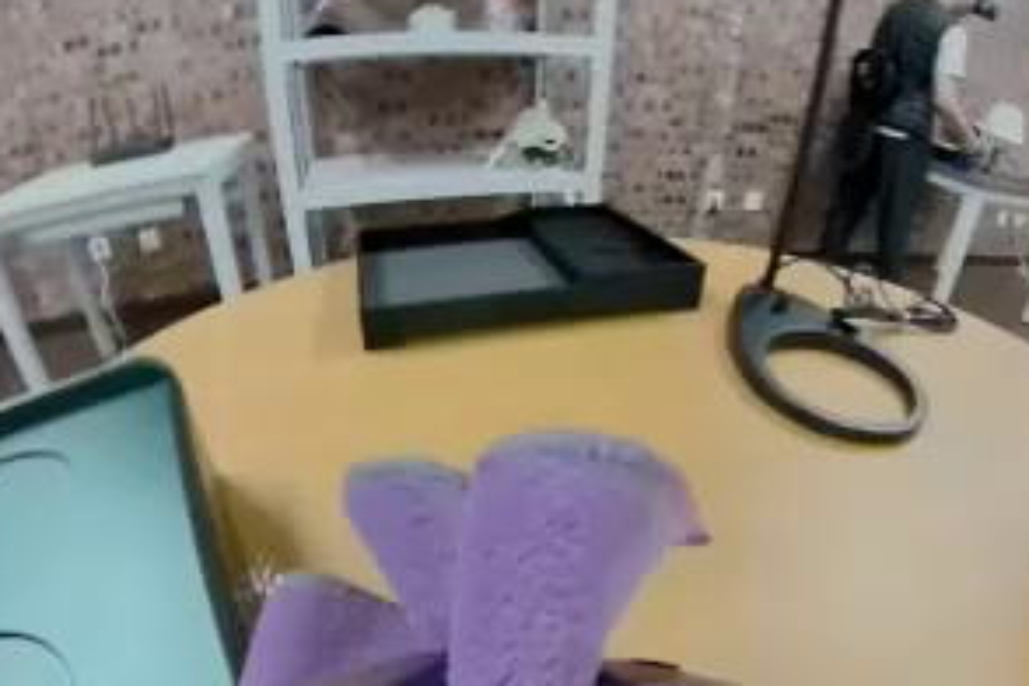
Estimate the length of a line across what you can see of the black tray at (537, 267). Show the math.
True size: about 31.1 cm
Edge pixels: (360, 290), (679, 250)
Apparent size = sqrt((679 - 360)^2 + (290 - 250)^2) = 321 px
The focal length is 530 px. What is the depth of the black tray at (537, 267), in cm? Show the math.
Distance from the camera = focal length * true size / apparent size = 530 * 31.1 / 321 = 51.3 cm
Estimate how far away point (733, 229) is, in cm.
254.5
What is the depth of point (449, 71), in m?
1.93
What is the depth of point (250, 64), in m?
1.76
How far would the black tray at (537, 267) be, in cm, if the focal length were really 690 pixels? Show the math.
Distance from the camera = focal length * true size / apparent size = 690 * 31.1 / 321 = 66.9 cm
